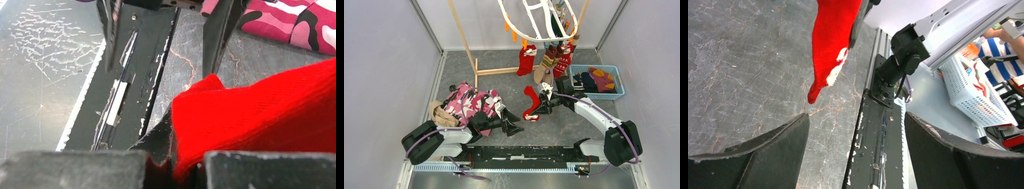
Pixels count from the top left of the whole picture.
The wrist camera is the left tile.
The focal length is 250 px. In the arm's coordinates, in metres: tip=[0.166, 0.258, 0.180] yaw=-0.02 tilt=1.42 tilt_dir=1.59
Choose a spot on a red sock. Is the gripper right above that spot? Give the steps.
Red sock: pixel (300, 106)
Spot straight below the gripper: (218, 164)
Error right in the image ≈ 0.050 m
Error up in the image ≈ -0.033 m (measured parallel to the ground, though from here the point appears above the landing spot)
Image right, in the arm's axes = (cos(yaw), sin(yaw)) = (cos(-0.02), sin(-0.02)) = (1.000, -0.020)
Image up, in the arm's axes = (-sin(yaw), cos(yaw)) = (0.020, 1.000)
Move = error right · image right + error up · image up = 0.050 · (1.000, -0.020) + (-0.033) · (0.020, 1.000) = (0.049, -0.034) m
Target = tip + move = (0.166, 0.258) + (0.049, -0.034) = (0.215, 0.224) m
Distance to move = √(0.049² + (-0.034)²) = 0.060 m
Lined up (within 0.02 m)? 0.060 ≥ 0.02, so no
